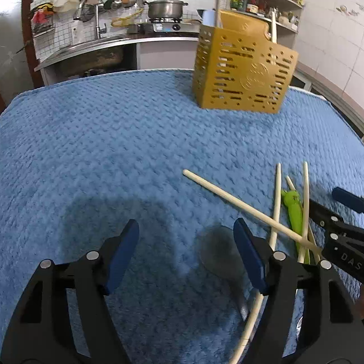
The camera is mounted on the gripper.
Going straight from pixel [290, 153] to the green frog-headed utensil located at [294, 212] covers 104 millimeters.
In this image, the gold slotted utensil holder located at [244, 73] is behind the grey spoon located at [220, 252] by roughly 74 millimeters.
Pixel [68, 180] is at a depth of 154 millimeters.
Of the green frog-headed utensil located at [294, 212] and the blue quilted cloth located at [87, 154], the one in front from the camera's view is the green frog-headed utensil.
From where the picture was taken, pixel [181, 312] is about 98 millimeters away.
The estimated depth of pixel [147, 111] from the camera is 231 millimeters.
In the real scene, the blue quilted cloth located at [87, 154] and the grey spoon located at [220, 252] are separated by 171 millimeters, point to point.
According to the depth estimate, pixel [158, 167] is 172 millimeters from the camera.
